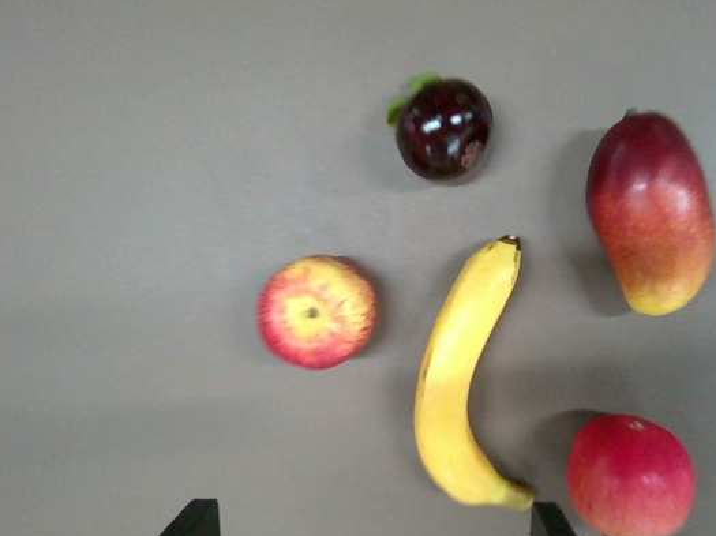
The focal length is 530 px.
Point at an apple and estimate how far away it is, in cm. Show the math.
Location: (317, 303)
Edge pixels: (257, 312), (375, 312)
Span in the image = 375 - 257 = 118 px
True span ≈ 7.3 cm
Distance from the camera = focal length × true span / span in the image = 530 × 7.3 / 118 = 32.8 cm
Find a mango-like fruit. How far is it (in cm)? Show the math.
Location: (647, 194)
Edge pixels: (615, 124), (692, 297)
Span in the image = √((692 - 615)² + (297 - 124)²) = 189 px
True span ≈ 11.4 cm
Distance from the camera = focal length × true span / span in the image = 530 × 11.4 / 189 = 32.0 cm
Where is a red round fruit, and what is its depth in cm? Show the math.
Location: (629, 467)
Edge pixels: (568, 480), (694, 480)
Span in the image = 694 - 568 = 126 px
True span ≈ 7.4 cm
Distance from the camera = focal length × true span / span in the image = 530 × 7.4 / 126 = 31.1 cm
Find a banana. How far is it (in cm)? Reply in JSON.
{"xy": [456, 463], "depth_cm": 35.6}
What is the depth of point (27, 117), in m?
0.381
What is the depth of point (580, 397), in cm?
37.5
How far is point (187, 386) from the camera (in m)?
0.400
